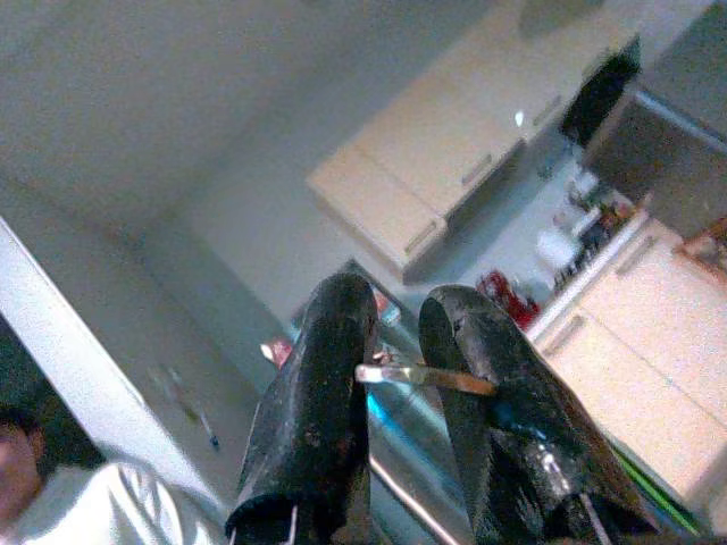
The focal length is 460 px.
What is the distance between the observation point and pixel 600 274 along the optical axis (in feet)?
4.44

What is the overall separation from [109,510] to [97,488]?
0.191ft

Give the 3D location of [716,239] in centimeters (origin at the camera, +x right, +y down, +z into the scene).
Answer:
(90.8, -7.1, 117.0)

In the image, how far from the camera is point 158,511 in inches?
41.06

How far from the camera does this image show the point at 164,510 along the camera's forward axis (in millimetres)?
1047

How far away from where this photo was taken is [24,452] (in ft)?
3.35

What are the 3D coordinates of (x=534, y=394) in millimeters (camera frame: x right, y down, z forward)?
(24, 18, 63)

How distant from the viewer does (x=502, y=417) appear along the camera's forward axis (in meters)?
0.06

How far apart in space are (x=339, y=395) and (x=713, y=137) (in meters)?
1.24

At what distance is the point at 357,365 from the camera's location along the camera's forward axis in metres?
0.07

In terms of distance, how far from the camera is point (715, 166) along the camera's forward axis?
40.16 inches

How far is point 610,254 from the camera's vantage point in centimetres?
134.9

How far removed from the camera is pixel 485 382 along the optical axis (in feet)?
0.22

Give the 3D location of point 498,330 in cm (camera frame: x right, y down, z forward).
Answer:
(2.2, 1.0, 7.5)
